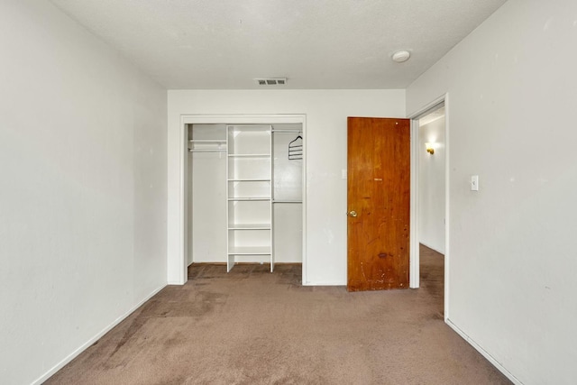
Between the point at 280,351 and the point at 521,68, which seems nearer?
the point at 521,68

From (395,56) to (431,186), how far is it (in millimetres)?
3467

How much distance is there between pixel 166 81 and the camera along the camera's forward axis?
301 cm

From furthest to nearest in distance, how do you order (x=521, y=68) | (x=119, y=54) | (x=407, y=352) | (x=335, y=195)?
(x=335, y=195) → (x=119, y=54) → (x=407, y=352) → (x=521, y=68)

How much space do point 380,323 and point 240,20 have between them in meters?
2.69

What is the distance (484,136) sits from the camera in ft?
6.29

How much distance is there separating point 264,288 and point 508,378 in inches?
89.0

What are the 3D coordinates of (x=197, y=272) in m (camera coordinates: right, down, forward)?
(-1.27, 1.13, 3.74)

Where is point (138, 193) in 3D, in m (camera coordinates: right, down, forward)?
(-1.50, 0.01, 2.67)

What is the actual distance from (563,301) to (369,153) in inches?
80.3

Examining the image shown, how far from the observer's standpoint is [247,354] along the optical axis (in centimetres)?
192

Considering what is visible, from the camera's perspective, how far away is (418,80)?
2.88 metres

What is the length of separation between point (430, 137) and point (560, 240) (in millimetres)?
4175

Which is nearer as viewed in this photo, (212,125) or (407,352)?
(407,352)

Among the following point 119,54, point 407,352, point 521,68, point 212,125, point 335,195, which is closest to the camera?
point 521,68

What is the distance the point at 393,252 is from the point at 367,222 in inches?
19.1

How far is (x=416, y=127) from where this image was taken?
126 inches

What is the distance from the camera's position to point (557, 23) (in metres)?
1.39

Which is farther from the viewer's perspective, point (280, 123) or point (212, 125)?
point (212, 125)

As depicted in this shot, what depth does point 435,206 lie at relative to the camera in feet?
16.1

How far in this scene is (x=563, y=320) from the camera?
1364 mm

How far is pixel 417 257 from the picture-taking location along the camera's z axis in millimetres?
3199

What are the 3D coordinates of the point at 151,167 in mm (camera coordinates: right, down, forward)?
(-1502, -278, 2924)
